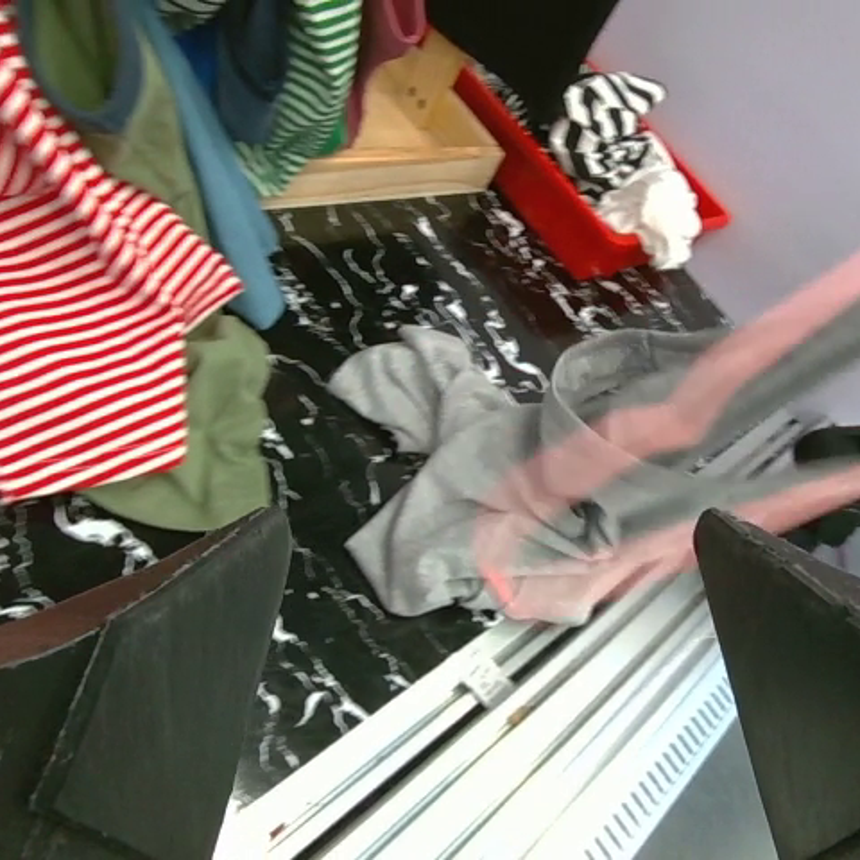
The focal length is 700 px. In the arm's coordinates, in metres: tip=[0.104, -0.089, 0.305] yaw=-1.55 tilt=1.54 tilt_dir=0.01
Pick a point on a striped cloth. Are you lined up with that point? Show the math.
Striped cloth: pixel (72, 282)
Going straight down, the gripper lands at: (224, 789)
Offset right in the image ≈ -0.154 m
Offset up in the image ≈ 0.222 m
Image right, in the arm's axes = (cos(yaw), sin(yaw)) = (cos(-1.55), sin(-1.55)) = (0.021, -1.000)
Image up, in the arm's axes = (-sin(yaw), cos(yaw)) = (1.000, 0.021)
Move = offset right * image right + offset up * image up = -0.154 * (0.021, -1.000) + 0.222 * (1.000, 0.021) = (0.219, 0.159) m
Target = tip + move = (0.104, -0.089) + (0.219, 0.159) = (0.323, 0.070) m
Length of the move = sqrt(0.219^2 + 0.159^2) = 0.271 m
Lined up (within 0.02 m)? 0.271 >= 0.02, so no
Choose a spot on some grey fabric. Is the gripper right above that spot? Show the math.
Grey fabric: pixel (420, 386)
Going straight down, the gripper lands at: (224, 789)
Offset right in the image ≈ 0.072 m
Offset up in the image ≈ 0.294 m
Image right, in the arm's axes = (cos(yaw), sin(yaw)) = (cos(-1.55), sin(-1.55)) = (0.021, -1.000)
Image up, in the arm's axes = (-sin(yaw), cos(yaw)) = (1.000, 0.021)
Move = offset right * image right + offset up * image up = 0.072 * (0.021, -1.000) + 0.294 * (1.000, 0.021) = (0.296, -0.066) m
Target = tip + move = (0.104, -0.089) + (0.296, -0.066) = (0.400, -0.155) m
Length of the move = sqrt(0.296^2 + (-0.066)^2) = 0.303 m
Lined up (within 0.02 m)? 0.303 >= 0.02, so no
